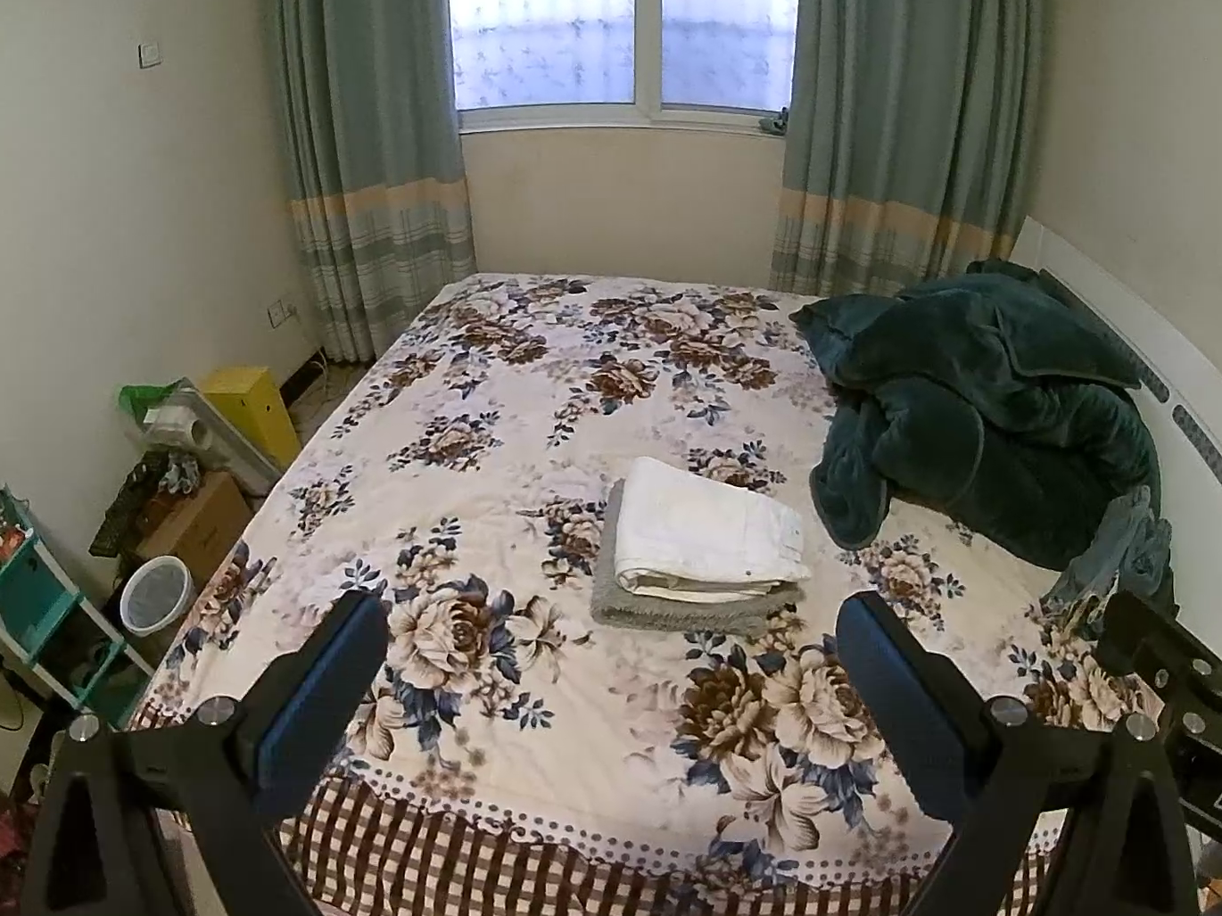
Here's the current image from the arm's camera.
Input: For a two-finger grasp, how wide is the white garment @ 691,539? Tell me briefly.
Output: Measured across, the white garment @ 691,539 comes to 11 inches.
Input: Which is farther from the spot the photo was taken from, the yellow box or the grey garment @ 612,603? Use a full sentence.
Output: Between the yellow box and the grey garment @ 612,603, the greater distance from the camera belongs to the yellow box.
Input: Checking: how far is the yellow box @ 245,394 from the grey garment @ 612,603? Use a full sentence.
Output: From the yellow box @ 245,394 to the grey garment @ 612,603 it is 58 inches.
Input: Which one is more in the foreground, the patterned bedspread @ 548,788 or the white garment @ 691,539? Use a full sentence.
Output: Between the patterned bedspread and the white garment @ 691,539, the one more in the foreground is the patterned bedspread.
